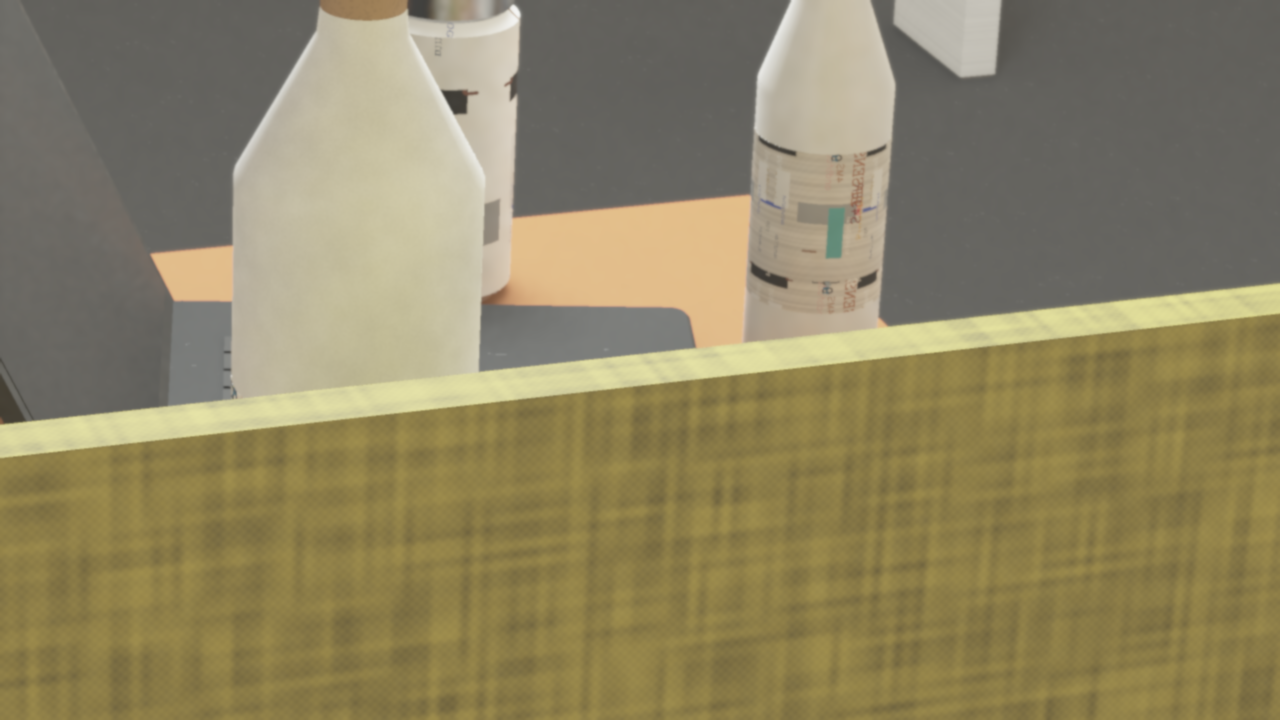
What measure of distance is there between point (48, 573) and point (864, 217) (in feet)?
2.671

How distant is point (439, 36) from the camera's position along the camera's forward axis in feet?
6.580

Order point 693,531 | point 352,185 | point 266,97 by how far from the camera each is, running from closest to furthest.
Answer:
1. point 693,531
2. point 352,185
3. point 266,97

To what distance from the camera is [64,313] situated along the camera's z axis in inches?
70.79

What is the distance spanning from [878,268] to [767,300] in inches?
2.03

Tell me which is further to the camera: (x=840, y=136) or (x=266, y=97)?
(x=266, y=97)

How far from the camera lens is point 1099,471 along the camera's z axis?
1314mm

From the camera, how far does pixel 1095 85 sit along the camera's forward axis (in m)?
4.618

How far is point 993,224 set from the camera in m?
4.251

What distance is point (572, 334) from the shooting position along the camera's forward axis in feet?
6.606

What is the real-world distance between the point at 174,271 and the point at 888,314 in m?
1.997

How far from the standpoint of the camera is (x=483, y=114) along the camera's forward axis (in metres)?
2.026

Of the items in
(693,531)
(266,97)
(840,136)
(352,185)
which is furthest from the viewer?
(266,97)

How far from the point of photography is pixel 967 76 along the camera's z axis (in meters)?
4.614

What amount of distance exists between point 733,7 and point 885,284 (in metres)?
0.763

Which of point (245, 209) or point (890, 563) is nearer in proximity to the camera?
point (890, 563)

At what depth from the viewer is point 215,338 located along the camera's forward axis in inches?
78.38

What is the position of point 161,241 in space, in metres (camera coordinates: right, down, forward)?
(-0.438, -0.108, 4.116)

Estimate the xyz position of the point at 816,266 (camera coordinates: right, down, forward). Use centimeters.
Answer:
(7.7, -4.1, 196.7)

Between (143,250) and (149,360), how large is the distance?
3.87 inches

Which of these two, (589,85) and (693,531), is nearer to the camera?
(693,531)

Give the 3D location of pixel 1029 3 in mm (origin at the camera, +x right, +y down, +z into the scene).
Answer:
(420, -384, 4847)

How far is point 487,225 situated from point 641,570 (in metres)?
0.794
